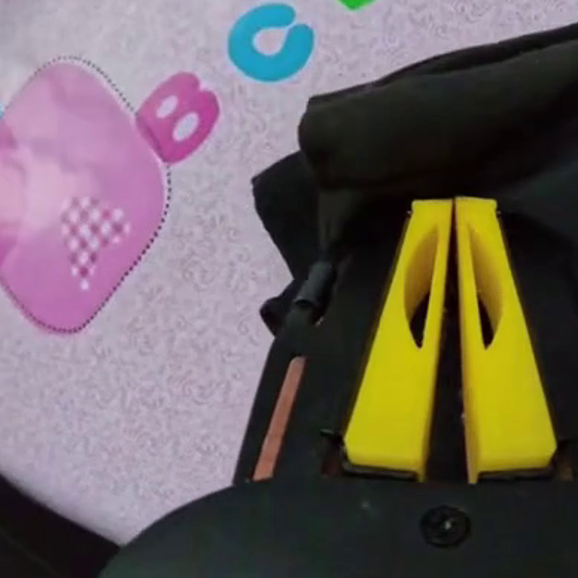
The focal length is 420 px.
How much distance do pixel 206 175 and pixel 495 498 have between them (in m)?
0.199

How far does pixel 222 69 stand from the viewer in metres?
0.203

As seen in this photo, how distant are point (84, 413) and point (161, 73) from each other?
0.203 m

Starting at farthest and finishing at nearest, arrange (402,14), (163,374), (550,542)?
(163,374)
(402,14)
(550,542)

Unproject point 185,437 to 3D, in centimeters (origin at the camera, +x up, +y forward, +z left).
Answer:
(-8.7, 24.9, 6.5)

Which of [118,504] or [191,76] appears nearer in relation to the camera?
[191,76]

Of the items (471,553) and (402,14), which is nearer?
(471,553)

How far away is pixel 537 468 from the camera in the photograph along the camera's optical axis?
58mm

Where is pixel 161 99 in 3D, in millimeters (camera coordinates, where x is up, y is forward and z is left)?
(96, 210, 73)

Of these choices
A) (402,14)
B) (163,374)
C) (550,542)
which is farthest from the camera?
(163,374)

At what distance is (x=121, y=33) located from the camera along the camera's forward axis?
206 millimetres

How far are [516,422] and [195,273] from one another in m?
0.187

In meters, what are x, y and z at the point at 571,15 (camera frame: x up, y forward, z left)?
(0.159, 0.168, -0.156)

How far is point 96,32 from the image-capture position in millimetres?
208

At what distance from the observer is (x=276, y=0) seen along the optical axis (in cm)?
19.2

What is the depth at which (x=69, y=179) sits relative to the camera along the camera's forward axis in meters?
0.226

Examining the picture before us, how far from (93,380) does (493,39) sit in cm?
30.4

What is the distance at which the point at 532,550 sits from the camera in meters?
0.044

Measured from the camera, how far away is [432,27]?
0.603 ft

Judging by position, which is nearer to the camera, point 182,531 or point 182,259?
point 182,531

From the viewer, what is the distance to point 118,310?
0.776 ft

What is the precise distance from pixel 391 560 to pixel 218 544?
0.024 metres
